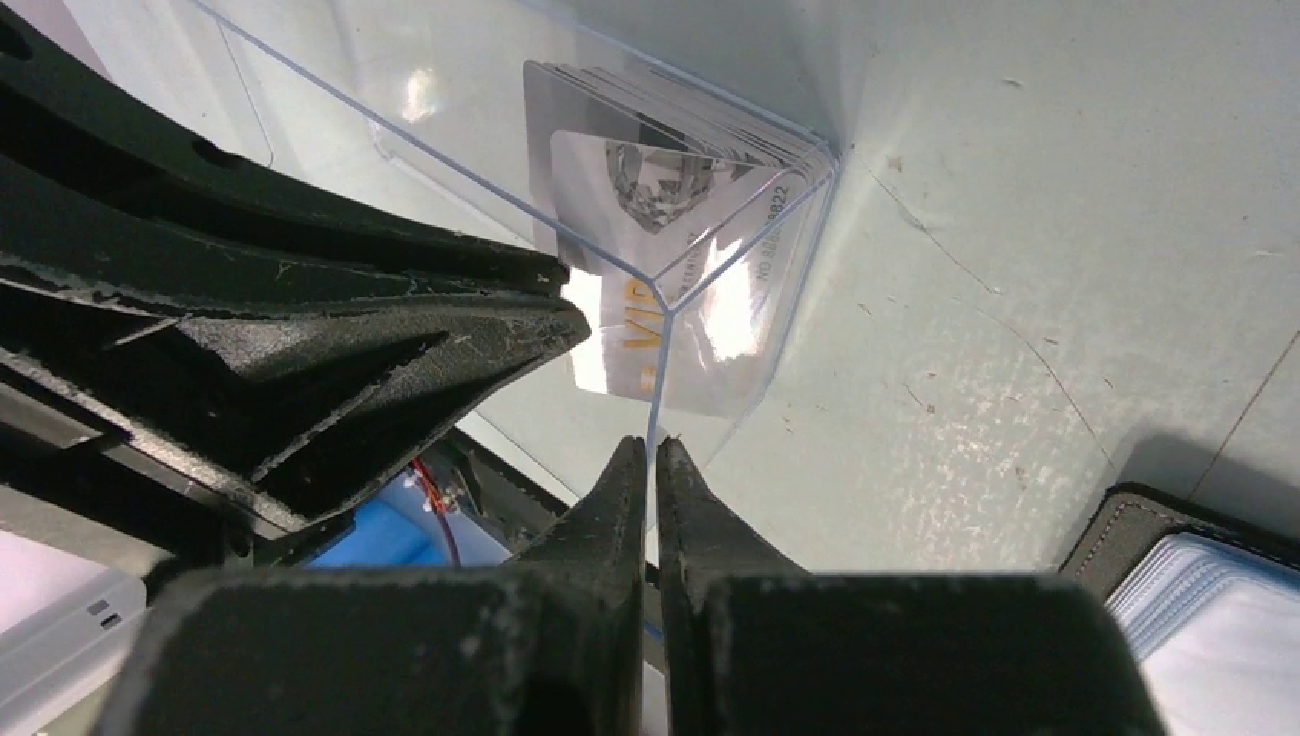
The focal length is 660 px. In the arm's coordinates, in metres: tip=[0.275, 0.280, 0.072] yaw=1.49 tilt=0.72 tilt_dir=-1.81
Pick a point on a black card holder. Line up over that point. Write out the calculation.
Black card holder: at (1144, 514)
Spot straight below the gripper: (777, 334)
Gap right in the image ~ 0.089 m
Gap up in the image ~ 0.002 m
Image right, in the arm's axes = (cos(yaw), sin(yaw)) = (cos(1.49), sin(1.49)) = (0.081, 0.997)
Image up, in the arm's axes = (-sin(yaw), cos(yaw)) = (-0.997, 0.081)
Move = gap right * image right + gap up * image up = 0.089 * (0.081, 0.997) + 0.002 * (-0.997, 0.081) = (0.005, 0.089) m
Target = tip + move = (0.275, 0.280) + (0.005, 0.089) = (0.280, 0.369) m
Length of the move = sqrt(0.005**2 + 0.089**2) = 0.089 m
Lined up before the move (within 0.02 m)? 0.089 >= 0.02, so no
